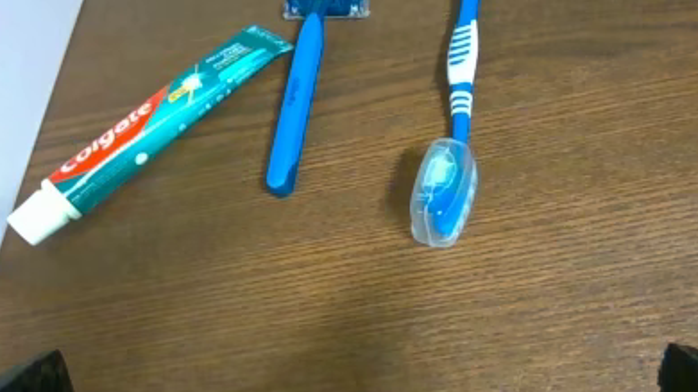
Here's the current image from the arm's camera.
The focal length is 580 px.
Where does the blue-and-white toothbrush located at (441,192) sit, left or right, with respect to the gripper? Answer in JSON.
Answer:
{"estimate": "right"}
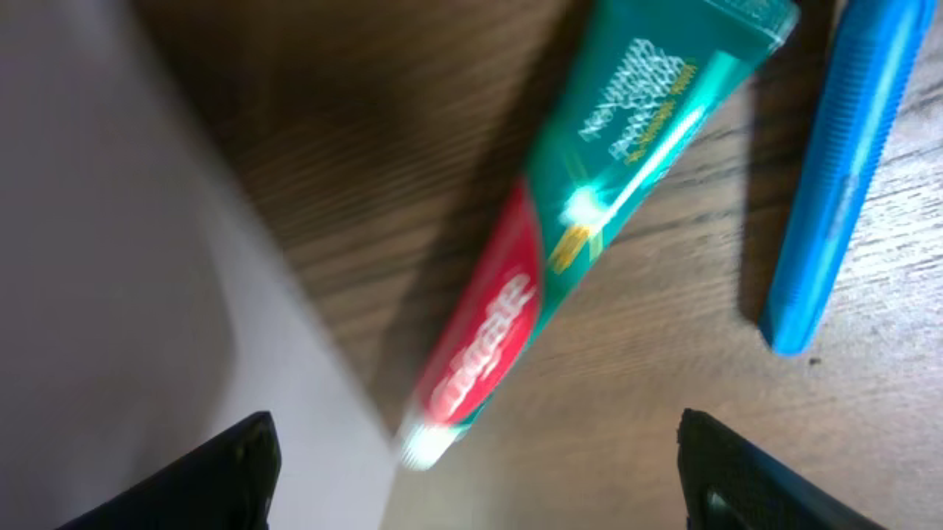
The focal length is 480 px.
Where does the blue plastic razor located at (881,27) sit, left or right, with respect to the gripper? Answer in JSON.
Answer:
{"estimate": "right"}
